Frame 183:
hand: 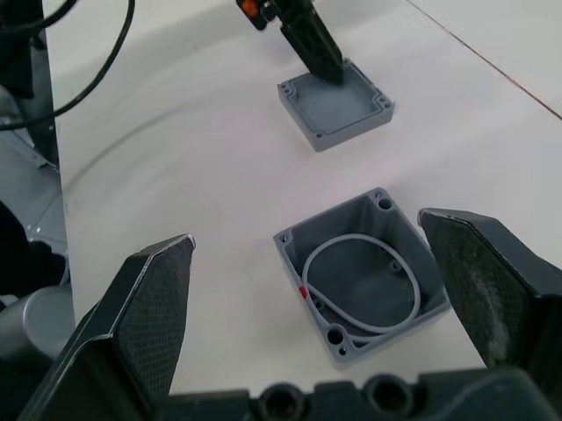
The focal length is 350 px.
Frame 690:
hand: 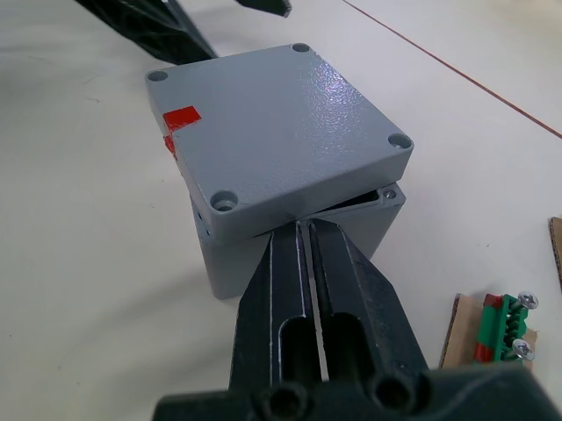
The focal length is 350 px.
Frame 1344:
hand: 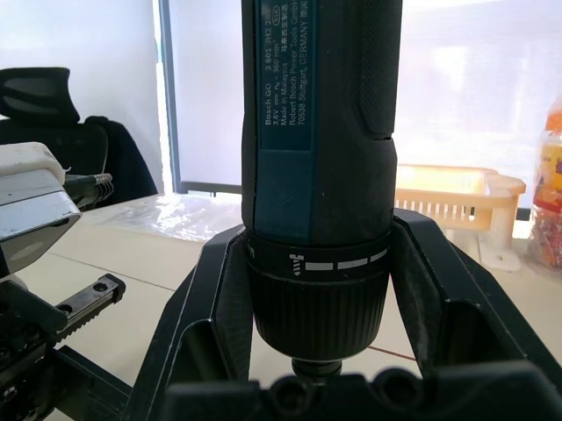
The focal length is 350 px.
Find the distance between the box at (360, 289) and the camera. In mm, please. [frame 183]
202 mm.
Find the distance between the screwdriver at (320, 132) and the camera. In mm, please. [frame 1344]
71 mm.
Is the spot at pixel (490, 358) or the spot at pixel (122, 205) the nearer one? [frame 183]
The spot at pixel (490, 358).
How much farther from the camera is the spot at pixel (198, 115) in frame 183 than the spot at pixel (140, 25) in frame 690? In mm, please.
165 mm.
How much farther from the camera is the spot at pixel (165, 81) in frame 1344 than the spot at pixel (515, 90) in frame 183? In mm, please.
700 mm.
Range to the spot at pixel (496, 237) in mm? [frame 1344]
448 mm.
